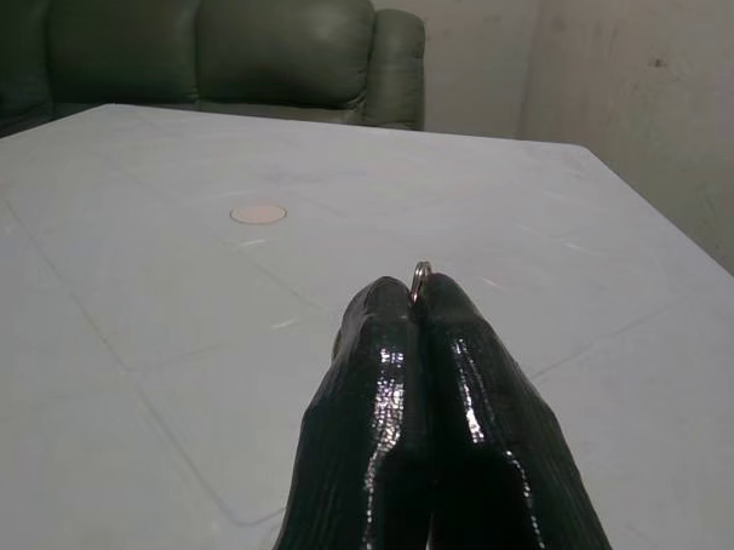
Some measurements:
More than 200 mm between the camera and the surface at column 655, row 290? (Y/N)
Y
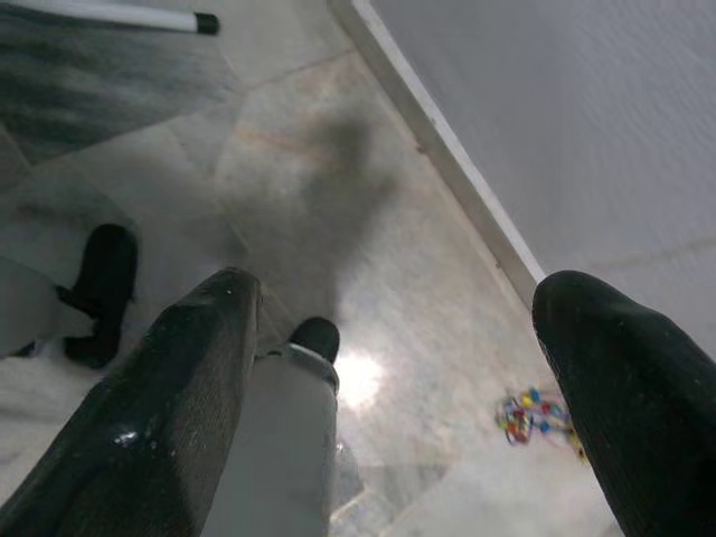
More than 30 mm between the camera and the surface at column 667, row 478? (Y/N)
Y
